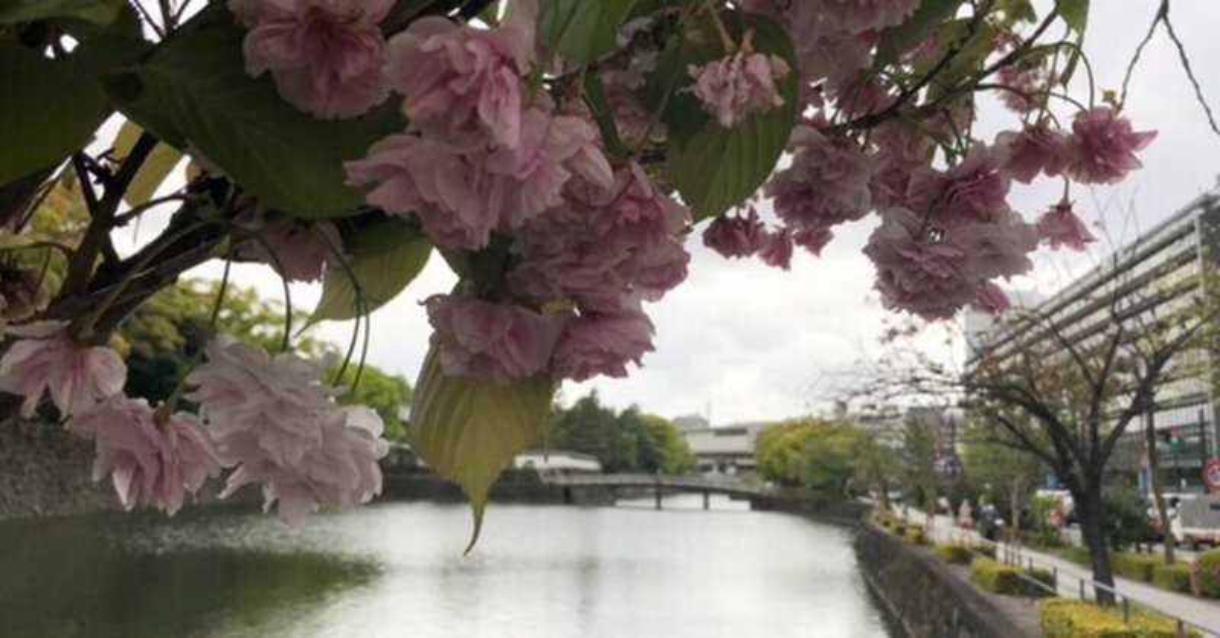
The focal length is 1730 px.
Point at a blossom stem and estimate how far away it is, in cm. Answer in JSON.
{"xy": [199, 353], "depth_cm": 55.4}
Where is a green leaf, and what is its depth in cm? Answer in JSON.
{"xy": [247, 124], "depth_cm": 49.4}
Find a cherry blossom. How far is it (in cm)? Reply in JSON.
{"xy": [322, 467], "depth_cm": 55.4}
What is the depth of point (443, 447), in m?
0.574
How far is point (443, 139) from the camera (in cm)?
44.2
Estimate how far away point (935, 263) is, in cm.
62.3
